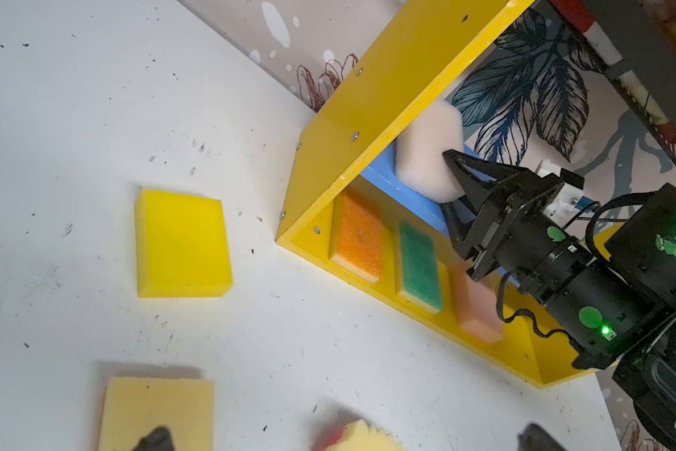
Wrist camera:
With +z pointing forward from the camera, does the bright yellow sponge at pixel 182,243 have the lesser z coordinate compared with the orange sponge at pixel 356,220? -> yes
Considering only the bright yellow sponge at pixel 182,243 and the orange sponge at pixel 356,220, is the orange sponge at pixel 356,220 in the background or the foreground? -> the background
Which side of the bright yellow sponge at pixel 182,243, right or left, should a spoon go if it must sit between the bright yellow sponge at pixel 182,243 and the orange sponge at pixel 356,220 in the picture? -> right
